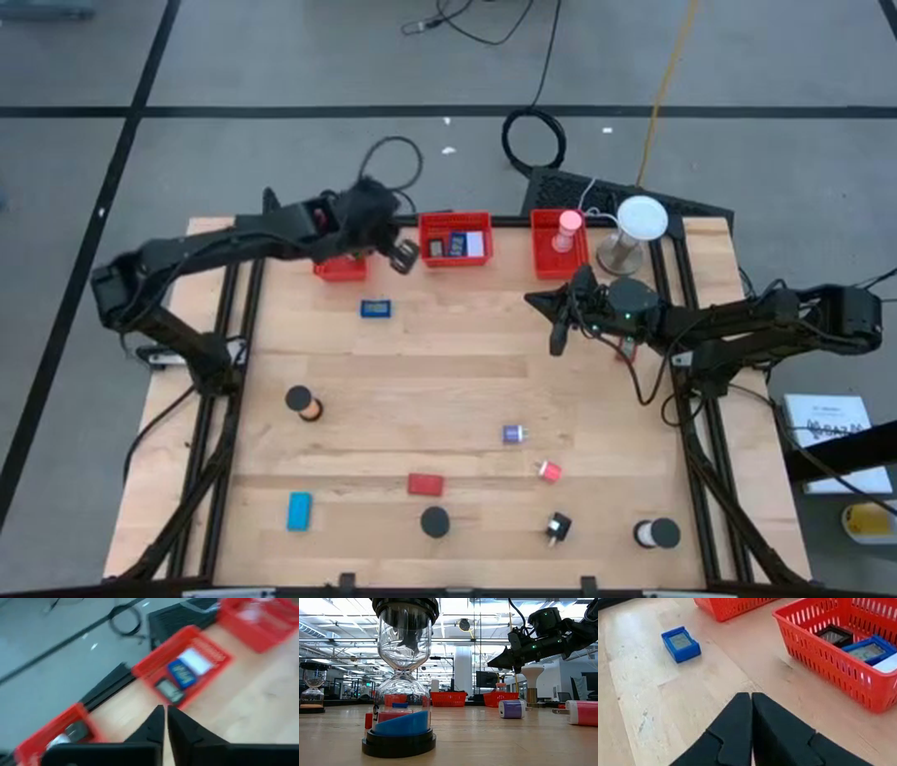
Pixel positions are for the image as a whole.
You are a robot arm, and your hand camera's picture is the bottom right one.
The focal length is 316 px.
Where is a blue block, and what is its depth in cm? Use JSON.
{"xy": [681, 644], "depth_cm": 41.7}
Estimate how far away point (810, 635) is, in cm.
29.9
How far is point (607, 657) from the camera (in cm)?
45.1
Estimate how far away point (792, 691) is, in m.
0.324
